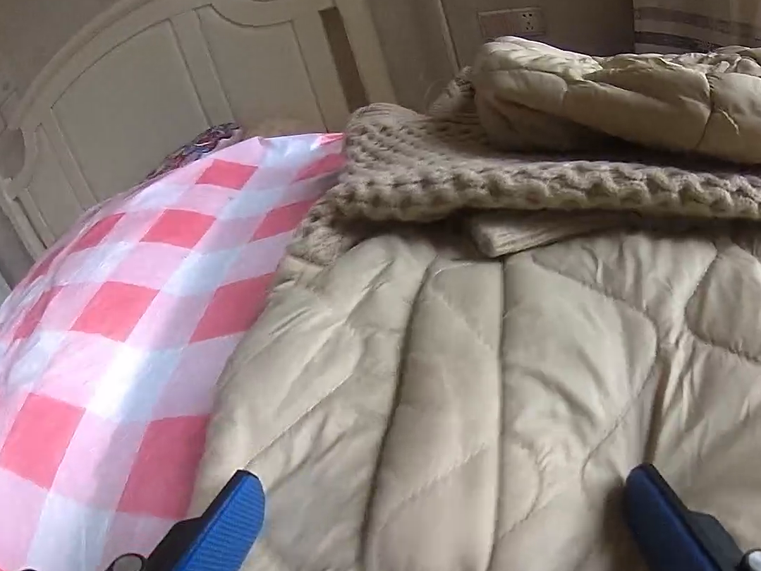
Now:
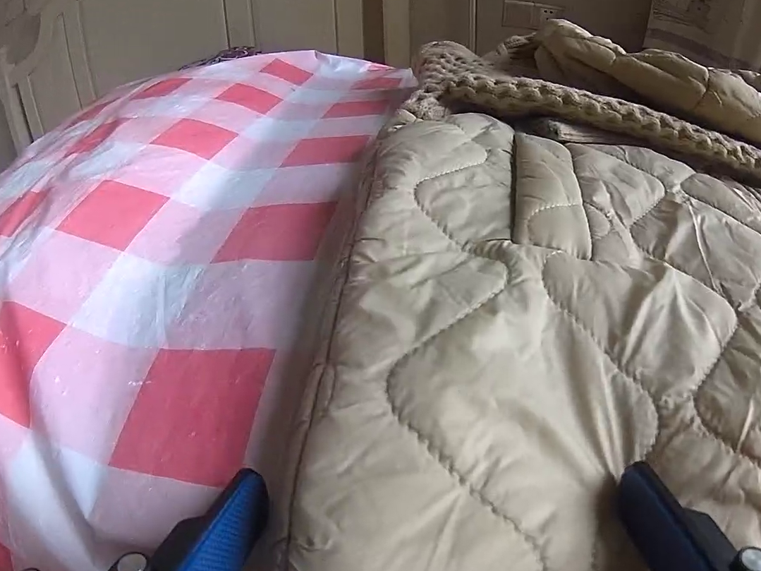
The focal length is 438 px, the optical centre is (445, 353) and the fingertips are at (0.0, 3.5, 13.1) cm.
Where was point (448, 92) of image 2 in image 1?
[340, 213]
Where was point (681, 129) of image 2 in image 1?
[683, 188]
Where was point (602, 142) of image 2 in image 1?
[564, 240]
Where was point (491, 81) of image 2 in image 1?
[389, 184]
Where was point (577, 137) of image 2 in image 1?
[523, 241]
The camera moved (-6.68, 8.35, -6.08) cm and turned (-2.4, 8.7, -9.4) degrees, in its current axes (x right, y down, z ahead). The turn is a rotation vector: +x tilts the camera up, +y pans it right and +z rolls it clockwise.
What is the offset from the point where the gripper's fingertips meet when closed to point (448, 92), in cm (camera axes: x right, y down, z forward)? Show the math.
In image 1: (340, 213)
Lens distortion: large, but it has little effect on this depth
With the camera's turn undone = (340, 213) rotated by (2.4, -8.7, 9.4) degrees = (292, 164)
Disparity in x = 292 - 448 = -156 px
Pixels from centre = 292 - 445 = -153 px
Depth = (focal length × move right - pixels from centre × move ahead) / disparity = (438 × (-6.68) - (-153) × (-6.08)) / (-156) = (-2925.84 - 930.24) / (-156) = -3856.08 / (-156) = 24.7 cm
Right of the camera ≈ 0.2 cm
Down from the camera ≈ -16.9 cm
Offset = (right, down, depth) - fingertips = (0.2, -16.9, 24.7) - (0.0, 3.5, 13.1) = (0.2, -20.4, 11.6) cm
Between the fingers? no
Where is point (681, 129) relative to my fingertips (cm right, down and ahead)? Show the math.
In image 1: (683, 188)
Lens distortion: too large to triangulate
Estimated depth ≈ 22.1 cm
Right of the camera ≈ 15.0 cm
Down from the camera ≈ -14.2 cm
Offset = (right, down, depth) - fingertips = (15.0, -14.2, 22.1) - (0.0, 3.5, 13.1) = (15.0, -17.7, 9.0) cm
Between the fingers? no
